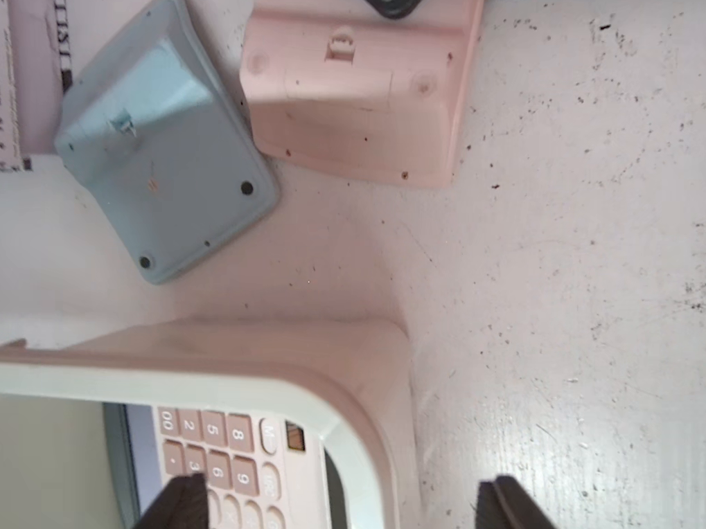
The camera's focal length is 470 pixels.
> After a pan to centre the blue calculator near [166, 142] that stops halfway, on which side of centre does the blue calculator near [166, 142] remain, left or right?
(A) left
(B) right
(A) left
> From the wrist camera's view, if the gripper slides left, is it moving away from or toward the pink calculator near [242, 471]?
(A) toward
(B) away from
(A) toward
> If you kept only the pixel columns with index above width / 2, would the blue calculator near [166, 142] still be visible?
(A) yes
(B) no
(B) no
